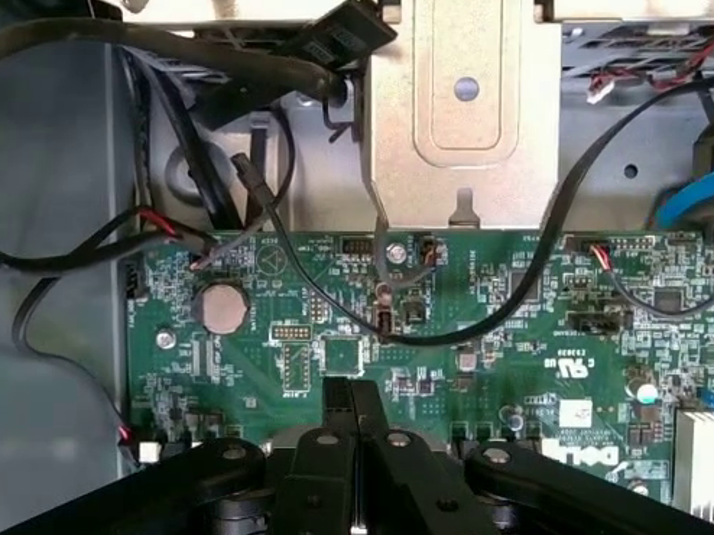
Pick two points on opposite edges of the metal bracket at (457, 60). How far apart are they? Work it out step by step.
Real size ≈ 4.8 cm
Opposite edges: (373, 58), (559, 64)
Size in the image = √((559 - 373)² + (64 - 58)²) = 186 px
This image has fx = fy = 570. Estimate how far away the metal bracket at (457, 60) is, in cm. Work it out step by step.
Distance = focal length × real size / size in the image = 570 × 4.8 / 186 = 14.7 cm
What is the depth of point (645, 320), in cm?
22.9
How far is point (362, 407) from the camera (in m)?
0.13
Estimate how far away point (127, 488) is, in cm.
8.8
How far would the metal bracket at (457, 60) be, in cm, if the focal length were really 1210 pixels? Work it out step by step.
Distance = focal length × real size / size in the image = 1210 × 4.8 / 186 = 31.2 cm
